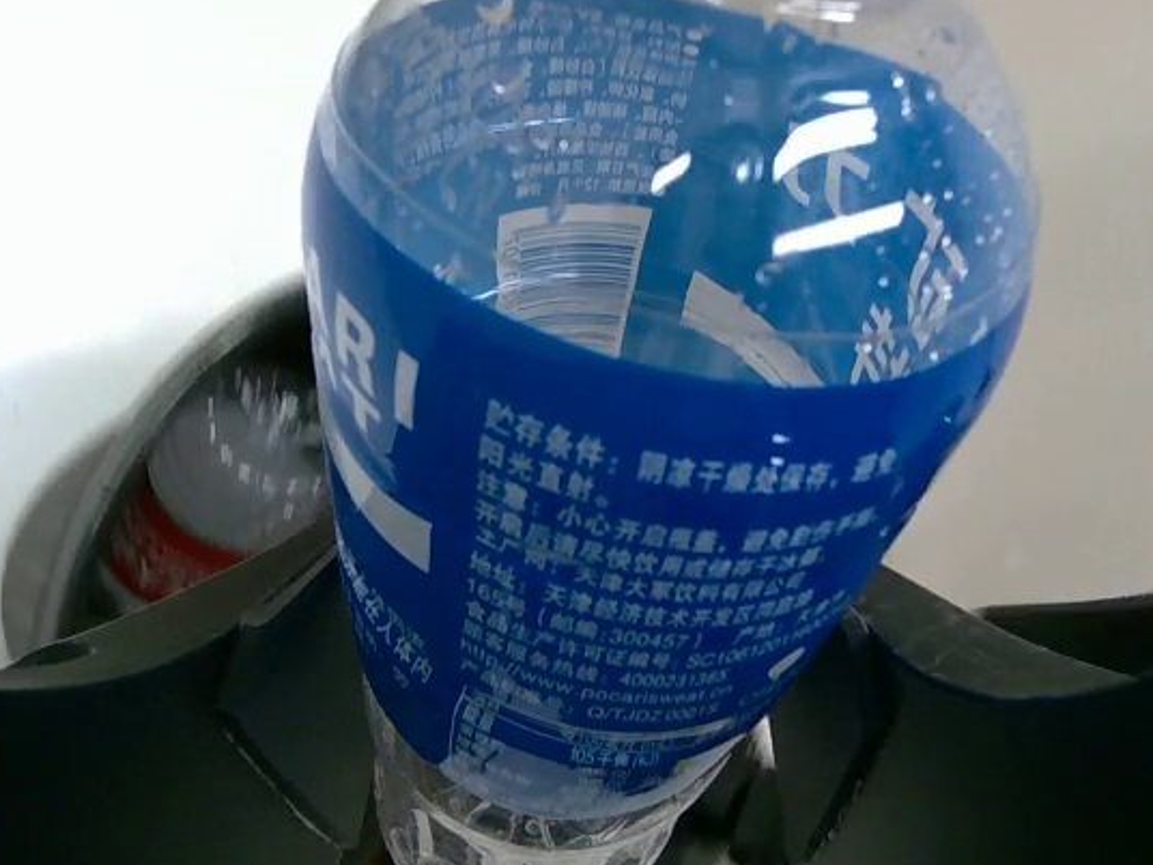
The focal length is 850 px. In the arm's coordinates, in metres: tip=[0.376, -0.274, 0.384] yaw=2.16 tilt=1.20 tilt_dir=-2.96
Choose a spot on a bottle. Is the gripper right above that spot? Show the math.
Bottle: pixel (235, 461)
Spot straight below the gripper: (206, 511)
Gap right in the image ≈ 0.005 m
Gap up in the image ≈ 0.016 m
Image right, in the arm's axes = (cos(yaw), sin(yaw)) = (cos(2.16), sin(2.16)) = (-0.556, 0.831)
Image up, in the arm's axes = (-sin(yaw), cos(yaw)) = (-0.831, -0.556)
Move = gap right · image right + gap up · image up = 0.005 · (-0.556, 0.831) + 0.016 · (-0.831, -0.556) = (-0.016, -0.005) m
New position = tip + move = (0.376, -0.274) + (-0.016, -0.005) = (0.360, -0.279) m
Length of the move = √((-0.016)² + (-0.005)²) = 0.017 m
Lined up (within 0.02 m)? 0.017 < 0.02, so yes
